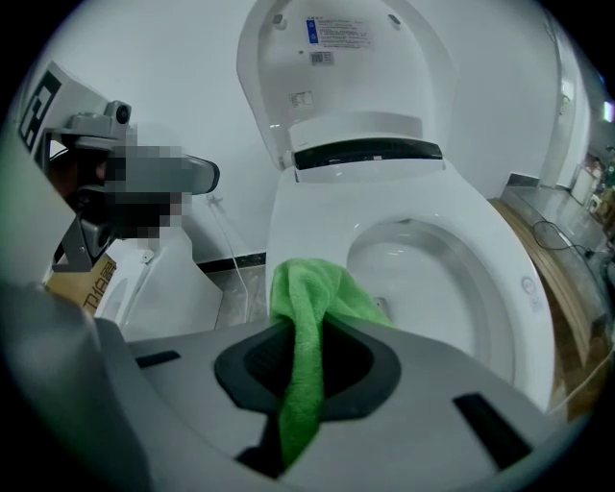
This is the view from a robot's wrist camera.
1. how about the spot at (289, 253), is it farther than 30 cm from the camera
no
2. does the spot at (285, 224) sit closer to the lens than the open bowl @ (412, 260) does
yes
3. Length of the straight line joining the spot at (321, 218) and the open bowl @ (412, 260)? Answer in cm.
27.1 cm
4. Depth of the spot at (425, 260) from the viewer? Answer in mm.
284 mm
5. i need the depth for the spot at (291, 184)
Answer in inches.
9.4 in
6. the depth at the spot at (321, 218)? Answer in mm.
201 mm
